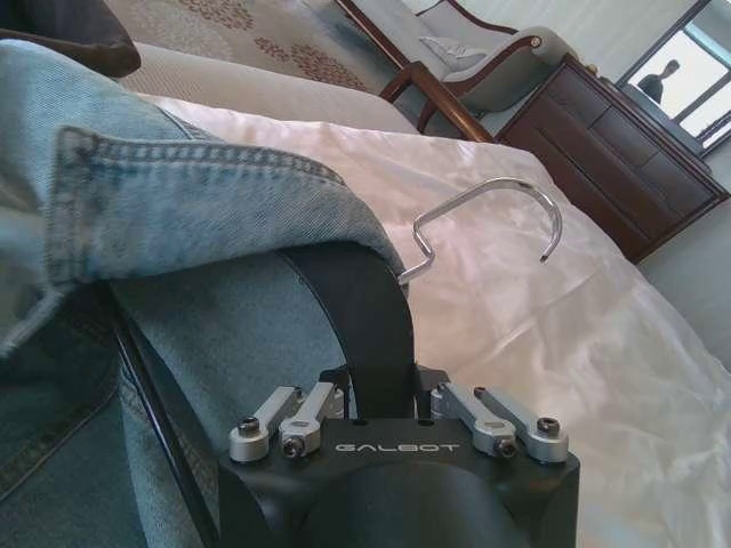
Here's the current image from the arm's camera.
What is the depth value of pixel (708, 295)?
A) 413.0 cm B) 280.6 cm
B
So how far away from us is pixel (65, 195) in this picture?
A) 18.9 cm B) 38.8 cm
A
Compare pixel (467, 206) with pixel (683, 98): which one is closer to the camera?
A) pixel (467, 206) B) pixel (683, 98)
A
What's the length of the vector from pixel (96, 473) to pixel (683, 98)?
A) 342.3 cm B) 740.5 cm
A
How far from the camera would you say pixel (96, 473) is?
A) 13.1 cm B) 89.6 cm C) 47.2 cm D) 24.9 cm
D
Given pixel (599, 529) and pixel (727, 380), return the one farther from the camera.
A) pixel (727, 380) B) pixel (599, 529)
A
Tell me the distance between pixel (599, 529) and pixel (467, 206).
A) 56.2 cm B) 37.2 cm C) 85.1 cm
A
